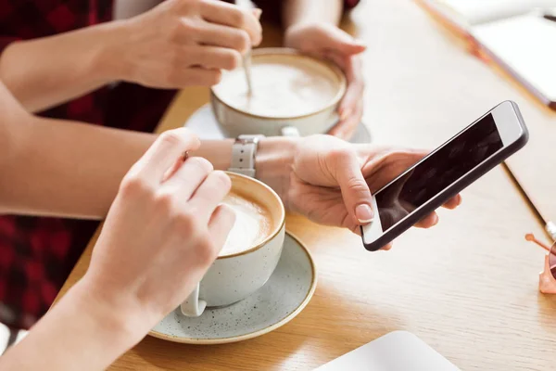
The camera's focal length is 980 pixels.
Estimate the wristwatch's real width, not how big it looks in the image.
18 millimetres
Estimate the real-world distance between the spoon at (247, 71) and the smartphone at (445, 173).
243 millimetres
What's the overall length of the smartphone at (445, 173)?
129 millimetres
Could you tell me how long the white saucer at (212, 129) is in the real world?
159 millimetres
